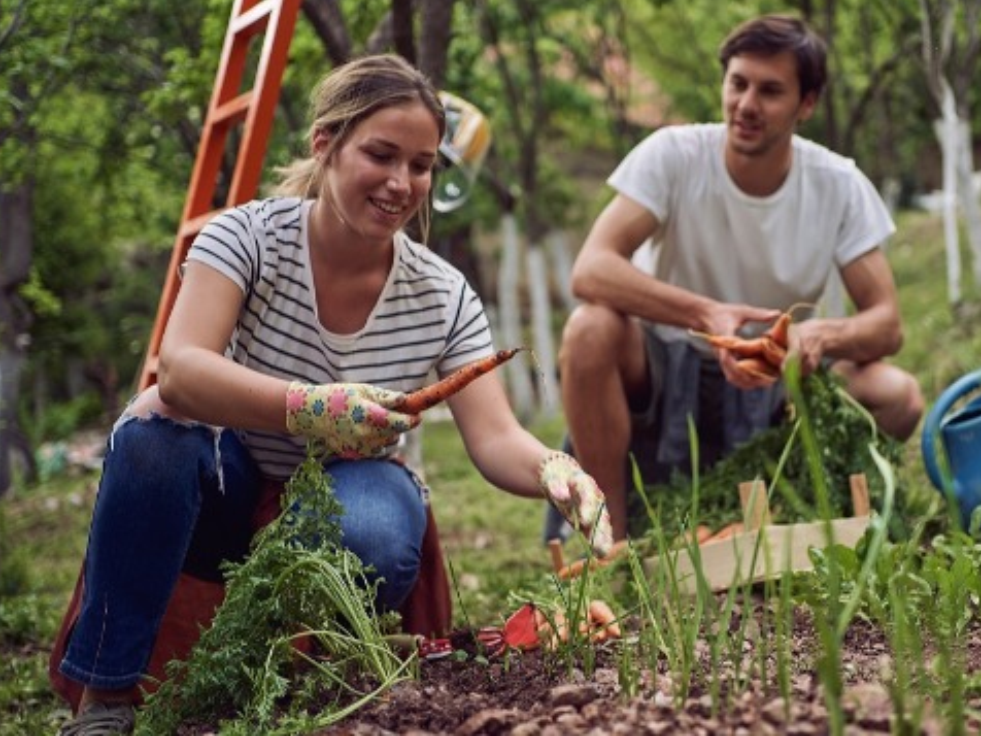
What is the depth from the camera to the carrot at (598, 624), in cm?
225.8
